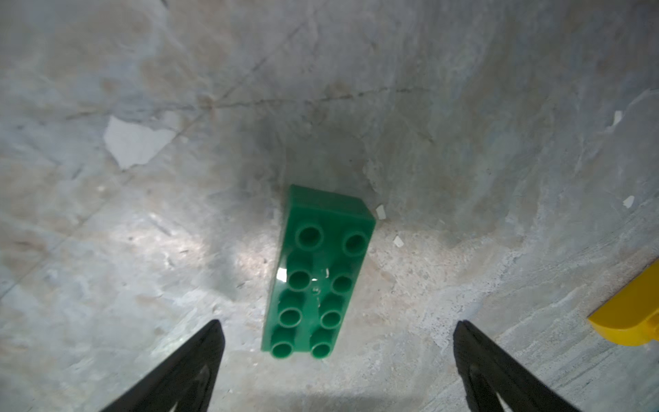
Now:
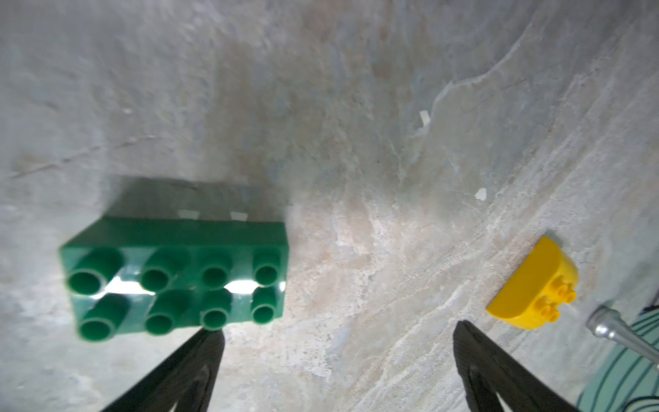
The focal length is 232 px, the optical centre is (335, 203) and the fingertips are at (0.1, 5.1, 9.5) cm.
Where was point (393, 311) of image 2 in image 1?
[517, 298]
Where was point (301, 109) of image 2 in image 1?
[533, 88]
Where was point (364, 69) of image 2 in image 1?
[591, 63]
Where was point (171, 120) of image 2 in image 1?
[442, 77]
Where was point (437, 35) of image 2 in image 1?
[655, 44]
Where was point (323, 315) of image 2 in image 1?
[466, 285]
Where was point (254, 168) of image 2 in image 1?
[479, 133]
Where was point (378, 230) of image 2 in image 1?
[539, 215]
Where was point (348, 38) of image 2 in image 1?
[592, 33]
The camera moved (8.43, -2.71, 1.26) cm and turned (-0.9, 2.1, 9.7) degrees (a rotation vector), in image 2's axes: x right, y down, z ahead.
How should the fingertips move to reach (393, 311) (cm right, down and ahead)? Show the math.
Same point in image 1: (517, 298)
Lens distortion: small
With the camera's turn undone = (517, 298) rotated by (0.9, -2.1, -9.7) degrees = (515, 261)
Parallax in x = 515 - 393 = 122 px
Pixels from centre = 515 - 335 = 180 px
Depth = (focal length * move right - pixels from centre * move ahead) / parallax = (232 * 8.43 - 180 * 1.26) / 122 = (1955.76 - 226.8) / 122 = 1728.96 / 122 = 14.2 cm
Right of the camera ≈ 3.6 cm
Down from the camera ≈ 6.2 cm
Offset = (right, down, depth) - fingertips = (3.6, 6.2, 14.2) - (0.1, 5.1, 9.5) = (3.5, 1.1, 4.7) cm
Between the fingers? no
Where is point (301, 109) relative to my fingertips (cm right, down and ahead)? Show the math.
Same point in image 1: (533, 88)
Lens distortion: small
With the camera's turn undone = (533, 88) rotated by (0.9, -2.1, -9.7) degrees = (499, 56)
Parallax in x = 499 - 301 = 198 px
Pixels from centre = 499 - 335 = 164 px
Depth = (focal length * move right - pixels from centre * move ahead) / parallax = (232 * 8.43 - 164 * 1.26) / 198 = (1955.76 - 206.64) / 198 = 1749.12 / 198 = 8.8 cm
Right of the camera ≈ -1.3 cm
Down from the camera ≈ -3.4 cm
Offset = (right, down, depth) - fingertips = (-1.3, -3.4, 8.8) - (0.1, 5.1, 9.5) = (-1.4, -8.5, -0.7) cm
Between the fingers? no
